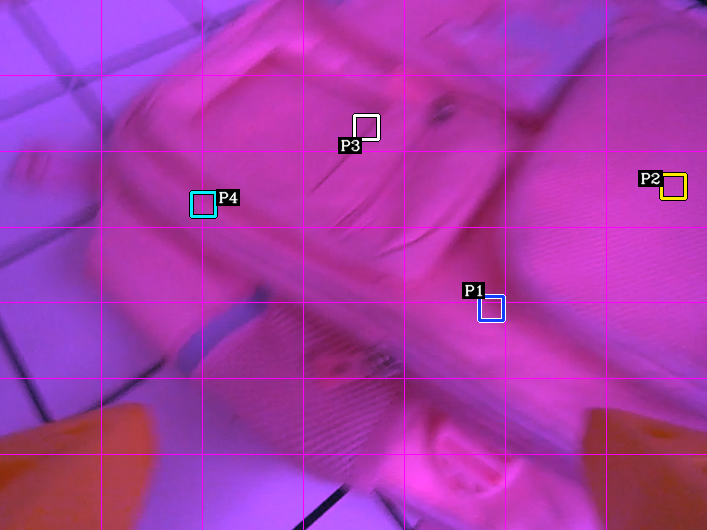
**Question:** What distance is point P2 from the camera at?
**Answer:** 8 inches

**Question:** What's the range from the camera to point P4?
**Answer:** 8 inches

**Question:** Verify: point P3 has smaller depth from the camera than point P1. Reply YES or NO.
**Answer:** NO

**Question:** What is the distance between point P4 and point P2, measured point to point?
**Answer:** 8 inches

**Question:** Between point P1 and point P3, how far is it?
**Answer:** 4 inches

